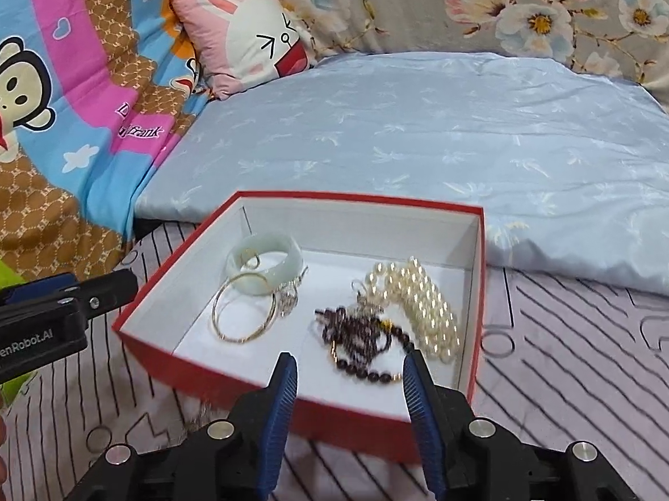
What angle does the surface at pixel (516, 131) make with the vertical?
~89°
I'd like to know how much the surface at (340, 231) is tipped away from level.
~86°
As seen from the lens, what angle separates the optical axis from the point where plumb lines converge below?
~51°
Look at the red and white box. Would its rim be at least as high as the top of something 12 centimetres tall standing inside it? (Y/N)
N
